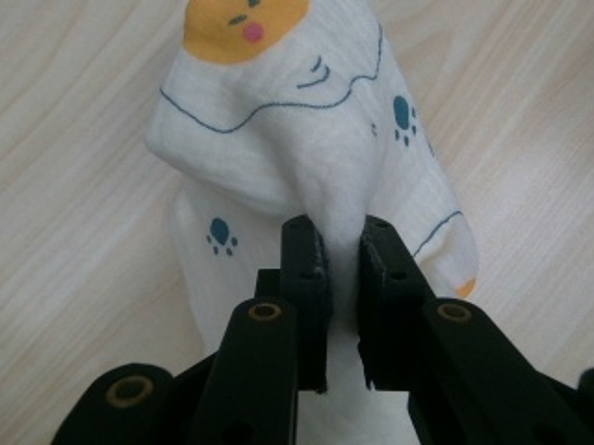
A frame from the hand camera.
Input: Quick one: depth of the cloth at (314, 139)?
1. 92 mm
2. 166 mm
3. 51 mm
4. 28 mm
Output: 1
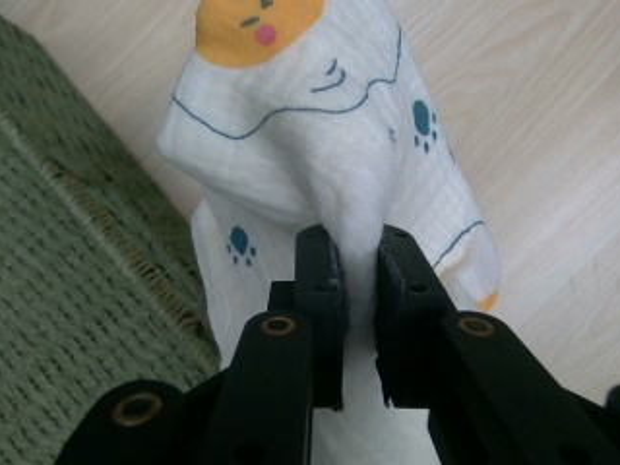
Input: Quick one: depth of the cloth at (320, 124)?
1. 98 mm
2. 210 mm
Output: 1
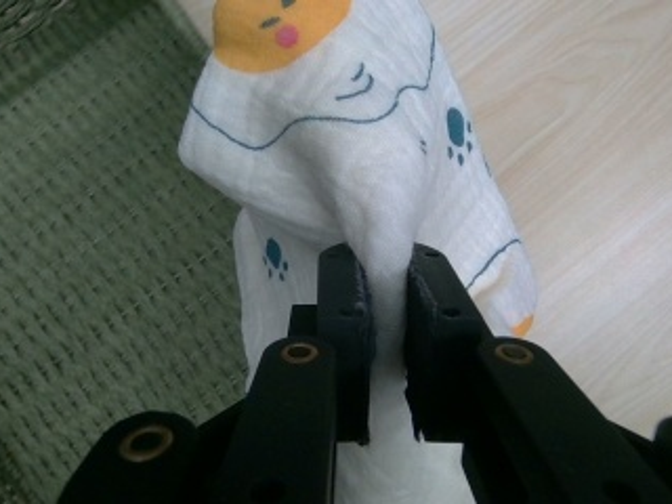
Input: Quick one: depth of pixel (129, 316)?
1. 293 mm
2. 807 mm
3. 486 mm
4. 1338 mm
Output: 1
